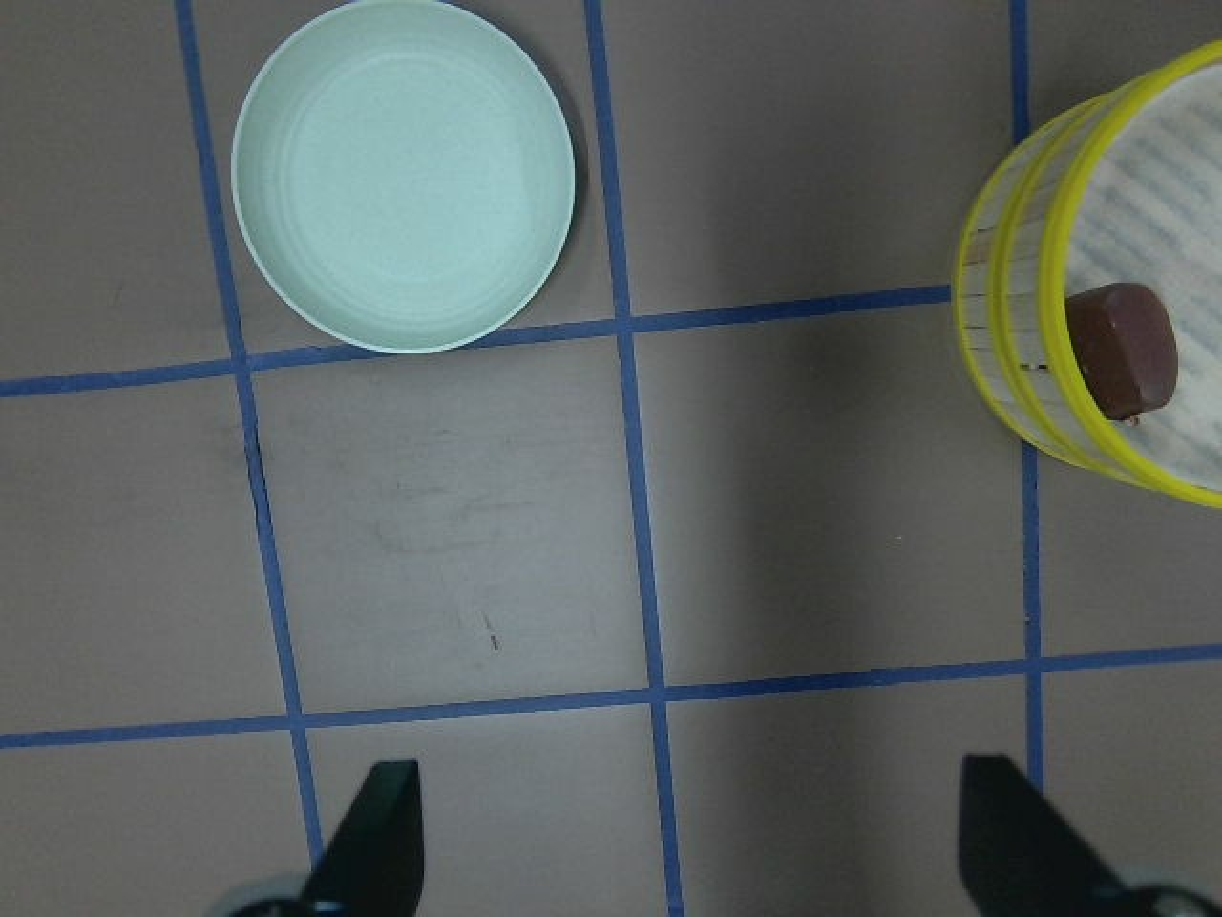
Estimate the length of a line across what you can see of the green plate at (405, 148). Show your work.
Real size ≈ 19.9 cm
Edge pixels: (231, 176), (573, 176)
Size in the image = 573 − 231 = 342 px
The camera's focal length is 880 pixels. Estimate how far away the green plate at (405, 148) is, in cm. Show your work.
Depth = focal length × real size ÷ size in the image = 880 × 19.9 ÷ 342 = 51.2 cm
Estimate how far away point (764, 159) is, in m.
0.524
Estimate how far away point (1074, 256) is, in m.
0.440
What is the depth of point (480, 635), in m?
0.576
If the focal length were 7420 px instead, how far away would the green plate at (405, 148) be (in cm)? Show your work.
Depth = focal length × real size ÷ size in the image = 7420 × 19.9 ÷ 342 = 431.7 cm
